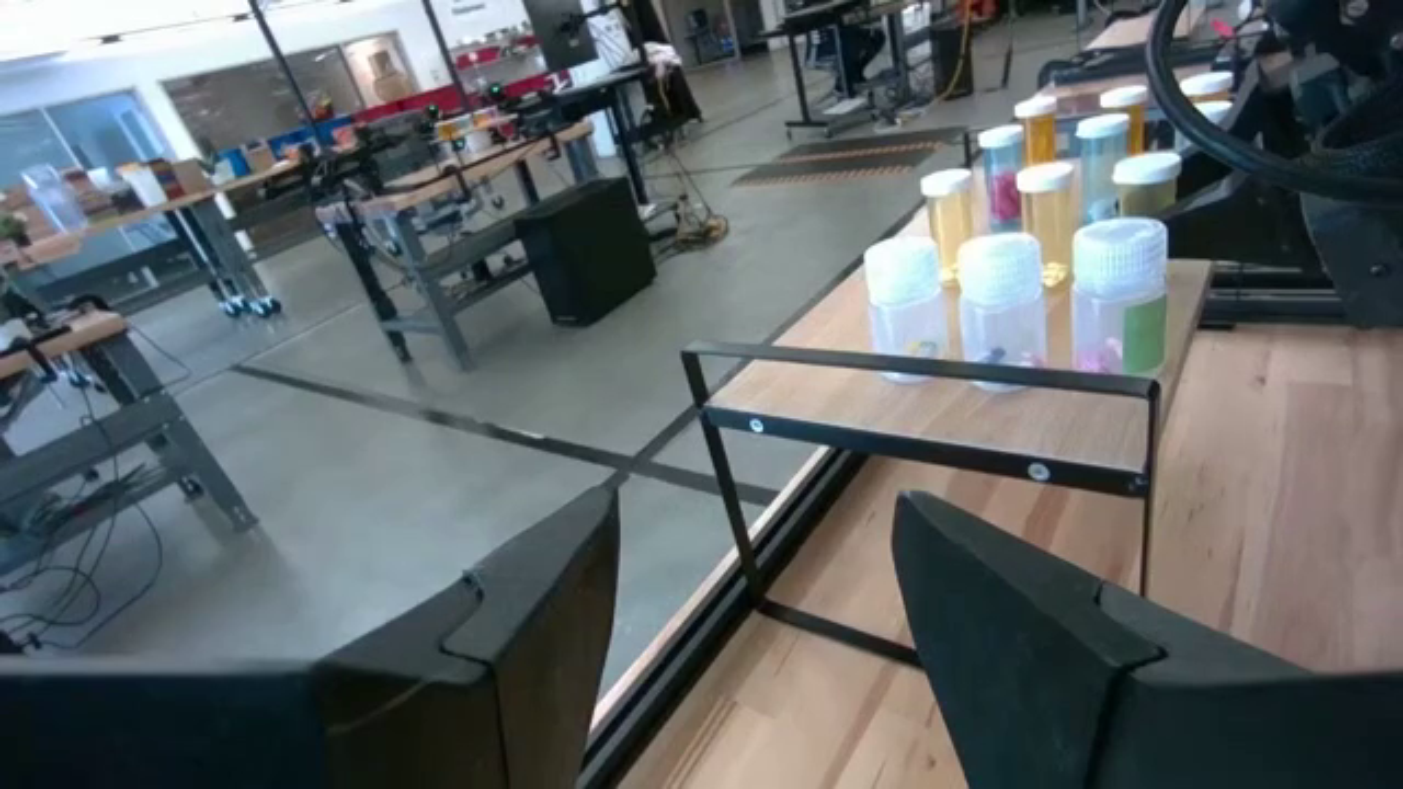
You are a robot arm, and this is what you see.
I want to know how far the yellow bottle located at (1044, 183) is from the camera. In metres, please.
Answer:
0.349
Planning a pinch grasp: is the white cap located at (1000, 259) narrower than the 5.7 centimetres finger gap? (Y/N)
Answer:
Y
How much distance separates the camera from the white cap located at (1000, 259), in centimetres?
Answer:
28.2
